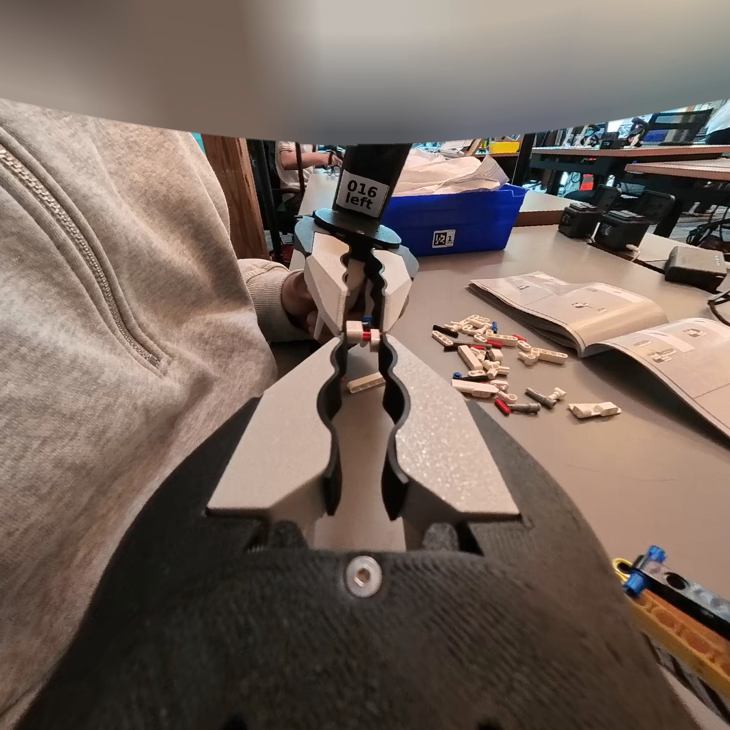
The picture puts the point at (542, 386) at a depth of 271 millimetres.
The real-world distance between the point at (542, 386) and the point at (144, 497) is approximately 298 millimetres.
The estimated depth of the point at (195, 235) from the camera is 220 millimetres.
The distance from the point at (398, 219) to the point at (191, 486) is 525 millimetres.
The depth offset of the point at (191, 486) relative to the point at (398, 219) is -442 millimetres.
